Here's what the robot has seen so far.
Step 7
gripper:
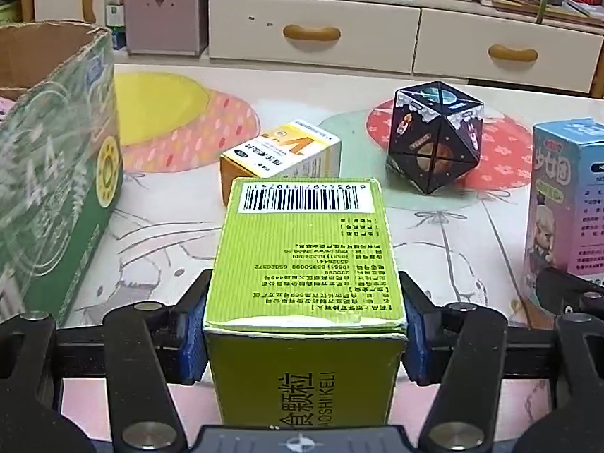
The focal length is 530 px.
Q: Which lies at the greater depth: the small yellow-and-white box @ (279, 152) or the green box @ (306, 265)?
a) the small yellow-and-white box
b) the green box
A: a
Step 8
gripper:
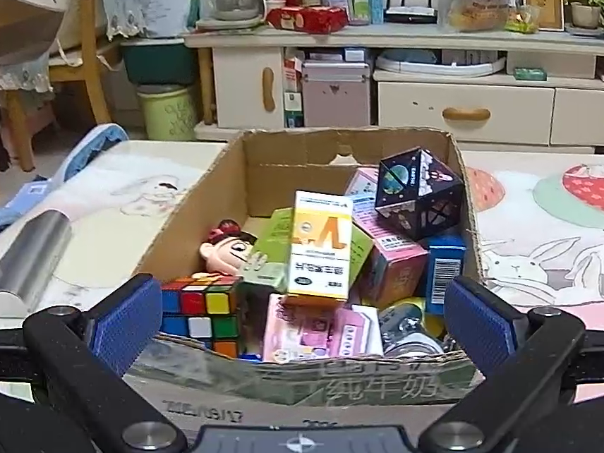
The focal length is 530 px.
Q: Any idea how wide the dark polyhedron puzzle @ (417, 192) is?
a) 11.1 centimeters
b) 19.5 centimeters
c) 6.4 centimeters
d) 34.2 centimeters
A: c
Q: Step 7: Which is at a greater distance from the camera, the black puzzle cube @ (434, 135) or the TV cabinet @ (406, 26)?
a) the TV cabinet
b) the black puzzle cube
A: a
